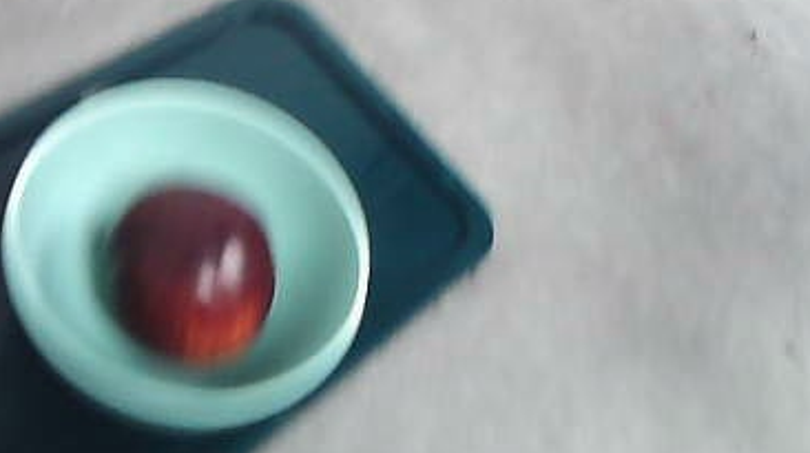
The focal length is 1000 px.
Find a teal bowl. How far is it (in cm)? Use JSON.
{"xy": [140, 138], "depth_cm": 37.4}
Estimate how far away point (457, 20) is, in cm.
50.9
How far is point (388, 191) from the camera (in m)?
0.45
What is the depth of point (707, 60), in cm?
55.9
